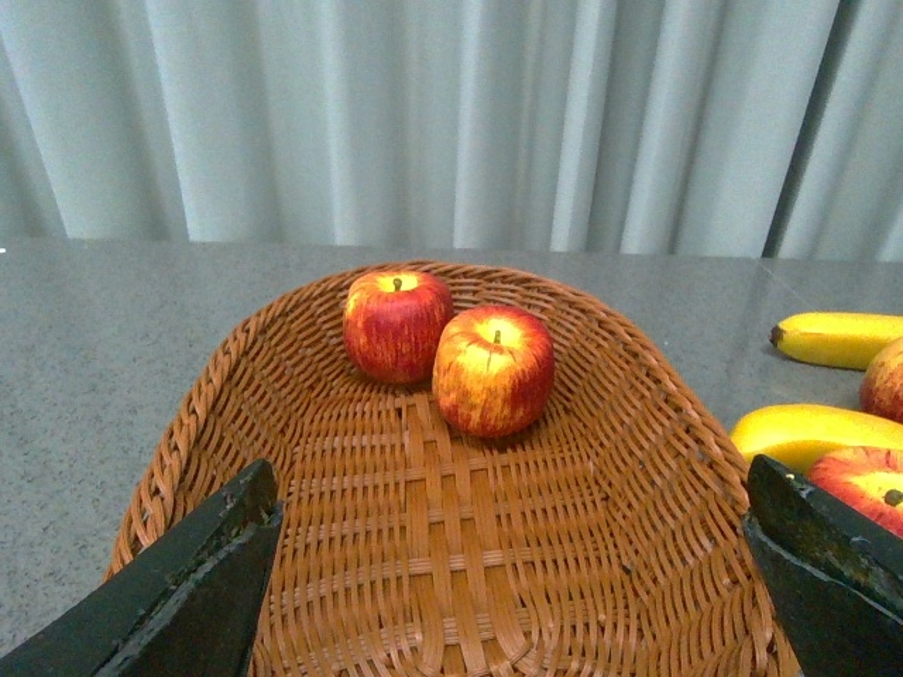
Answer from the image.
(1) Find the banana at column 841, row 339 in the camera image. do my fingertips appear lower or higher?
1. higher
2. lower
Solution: 2. lower
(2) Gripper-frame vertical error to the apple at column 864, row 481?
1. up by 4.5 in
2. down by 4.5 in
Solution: 2. down by 4.5 in
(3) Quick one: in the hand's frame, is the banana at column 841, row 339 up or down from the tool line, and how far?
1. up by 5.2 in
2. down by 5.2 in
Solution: 2. down by 5.2 in
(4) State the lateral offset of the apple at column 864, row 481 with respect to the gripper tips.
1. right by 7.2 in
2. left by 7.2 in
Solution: 1. right by 7.2 in
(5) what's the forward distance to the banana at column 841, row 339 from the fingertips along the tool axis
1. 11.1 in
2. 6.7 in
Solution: 1. 11.1 in
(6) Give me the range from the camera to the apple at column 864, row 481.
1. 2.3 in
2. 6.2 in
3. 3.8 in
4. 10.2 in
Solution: 4. 10.2 in
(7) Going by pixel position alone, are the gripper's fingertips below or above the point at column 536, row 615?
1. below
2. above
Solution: 2. above
